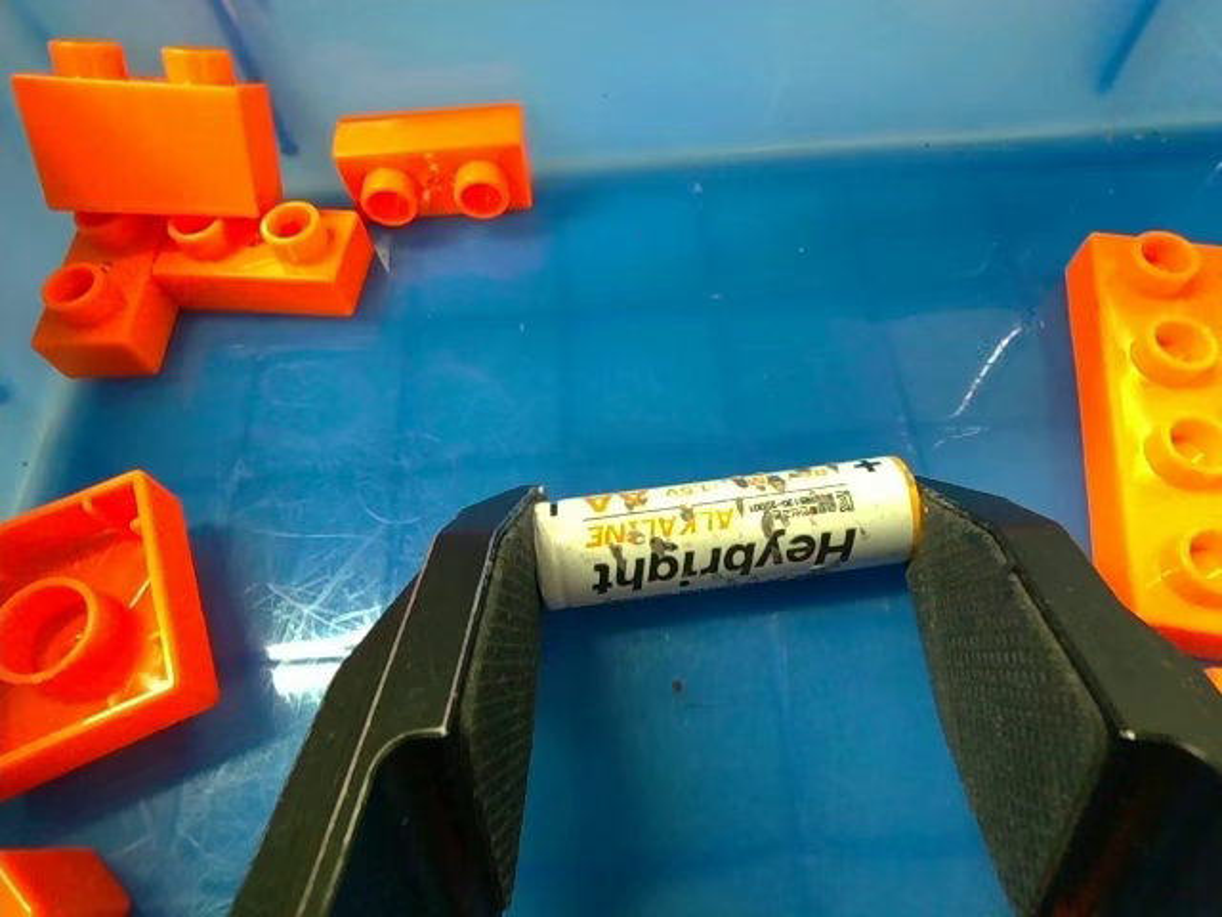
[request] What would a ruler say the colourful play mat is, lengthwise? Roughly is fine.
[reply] This image doesn't seem to have a colourful play mat in it.
[request] What is the longest measurement of the battery? Roughly is fine.
[reply] Roughly 0.05 m at its longest.
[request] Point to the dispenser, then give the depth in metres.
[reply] I don't see any dispenser in this image.
